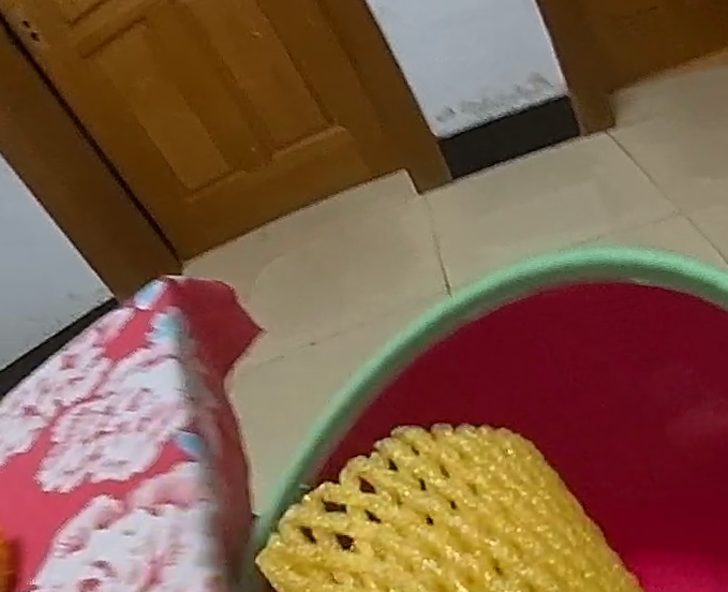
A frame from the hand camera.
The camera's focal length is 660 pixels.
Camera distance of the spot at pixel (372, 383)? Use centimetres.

The camera is separated from the spot at pixel (372, 383) by 30.6 cm.

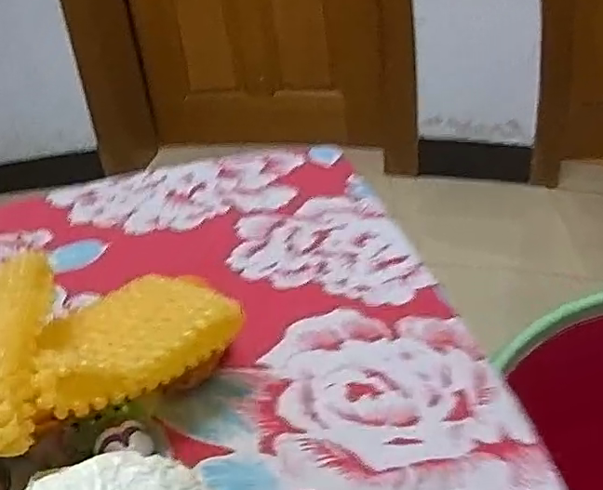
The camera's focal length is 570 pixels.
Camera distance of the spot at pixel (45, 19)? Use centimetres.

The camera is separated from the spot at pixel (45, 19) by 154.4 cm.

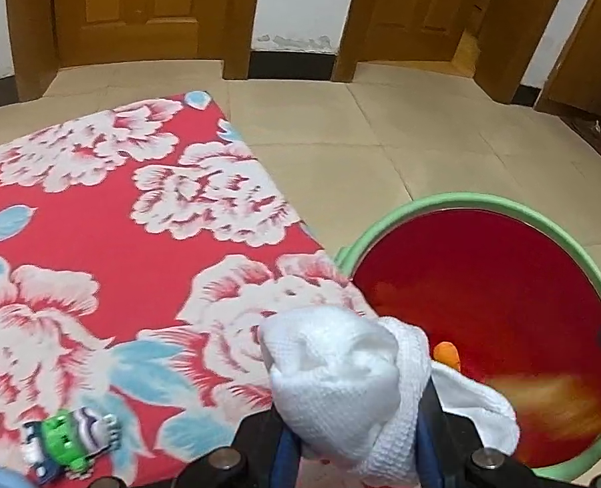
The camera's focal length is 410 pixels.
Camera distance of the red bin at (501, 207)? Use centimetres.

The camera is separated from the red bin at (501, 207) by 32.5 cm.

